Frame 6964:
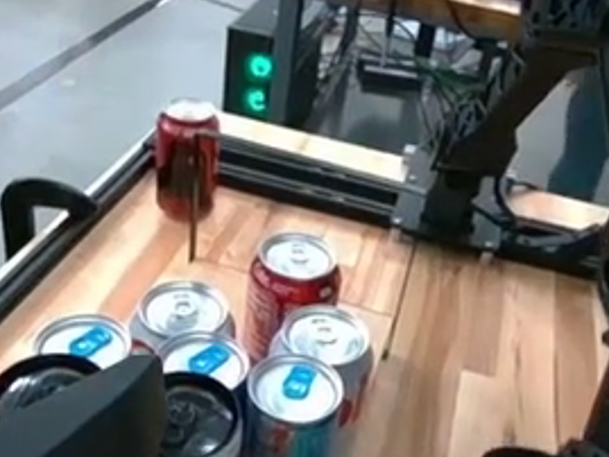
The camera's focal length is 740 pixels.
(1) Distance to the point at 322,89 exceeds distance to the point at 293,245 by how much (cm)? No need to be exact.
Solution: 223
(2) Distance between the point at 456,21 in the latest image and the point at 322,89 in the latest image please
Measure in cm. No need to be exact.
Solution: 111
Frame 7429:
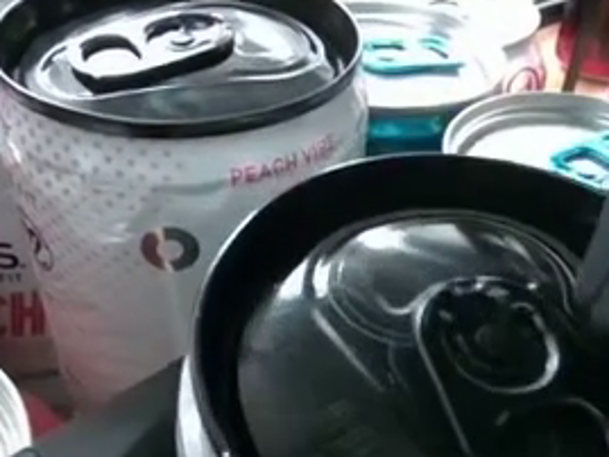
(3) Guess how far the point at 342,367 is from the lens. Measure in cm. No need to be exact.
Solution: 7
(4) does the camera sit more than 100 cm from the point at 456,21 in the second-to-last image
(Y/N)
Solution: Y
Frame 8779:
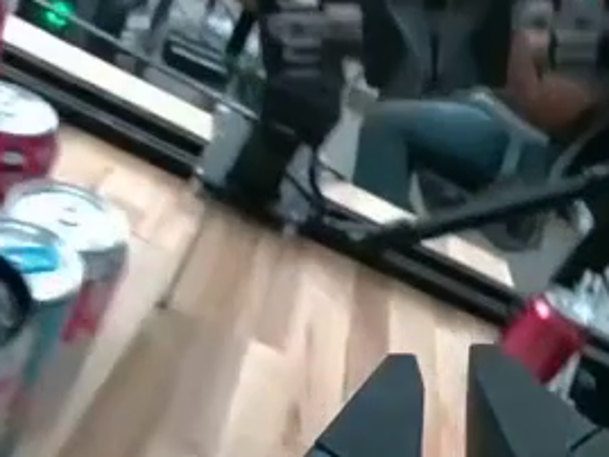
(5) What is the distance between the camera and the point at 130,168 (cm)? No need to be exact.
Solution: 76
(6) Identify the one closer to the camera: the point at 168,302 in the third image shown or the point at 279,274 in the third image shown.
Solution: point at 168,302 in the third image shown
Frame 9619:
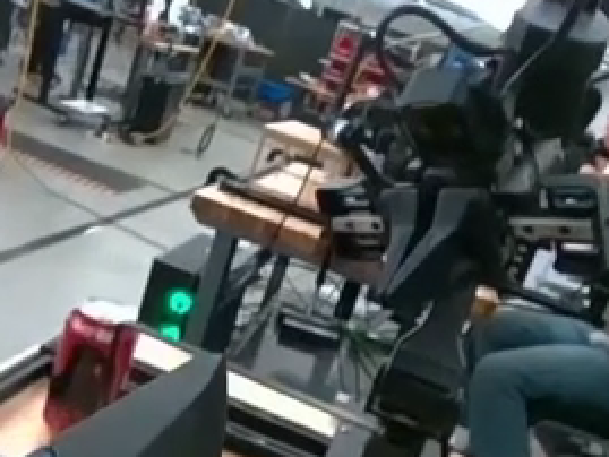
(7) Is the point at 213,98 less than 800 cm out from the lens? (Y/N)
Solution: Y
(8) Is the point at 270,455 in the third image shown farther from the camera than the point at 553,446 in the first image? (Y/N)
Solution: N
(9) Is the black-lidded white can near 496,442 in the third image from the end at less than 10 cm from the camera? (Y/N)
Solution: Y
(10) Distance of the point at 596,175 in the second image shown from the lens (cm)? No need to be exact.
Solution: 13
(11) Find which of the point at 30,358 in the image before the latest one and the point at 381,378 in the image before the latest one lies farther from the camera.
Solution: point at 30,358 in the image before the latest one
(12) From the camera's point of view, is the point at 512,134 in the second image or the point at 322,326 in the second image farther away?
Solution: point at 512,134 in the second image
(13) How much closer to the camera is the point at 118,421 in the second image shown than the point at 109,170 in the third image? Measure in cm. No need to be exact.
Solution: 65
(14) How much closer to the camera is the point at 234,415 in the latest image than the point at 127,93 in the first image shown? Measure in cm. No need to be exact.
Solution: 218
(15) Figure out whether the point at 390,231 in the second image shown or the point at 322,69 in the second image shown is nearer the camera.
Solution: point at 390,231 in the second image shown
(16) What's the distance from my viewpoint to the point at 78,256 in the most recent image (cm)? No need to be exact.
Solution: 355
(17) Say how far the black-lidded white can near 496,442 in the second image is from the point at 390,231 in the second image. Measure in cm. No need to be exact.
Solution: 3
